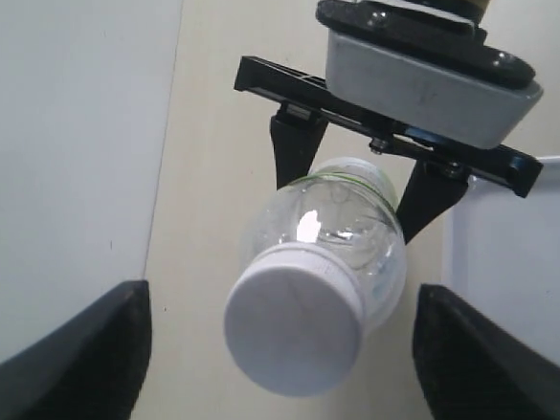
Tell me if the cap @ x=294, y=333 is beyond 9cm from the camera.
Yes.
Need depth of the spot at x=13, y=136 from the camera. I need it in centimetres. Round it.
33cm.
Tell me the distance between the camera and the spot at x=34, y=404. I need it in centimetres. Round it.
7cm.
Give me the range from the camera to the spot at x=490, y=145. I need it in centimetres. Round it.
14cm.
The spot at x=212, y=250 closer than the spot at x=97, y=410?
No.
Who's closer to the camera, the spot at x=469, y=340 or the spot at x=193, y=373?
The spot at x=469, y=340.
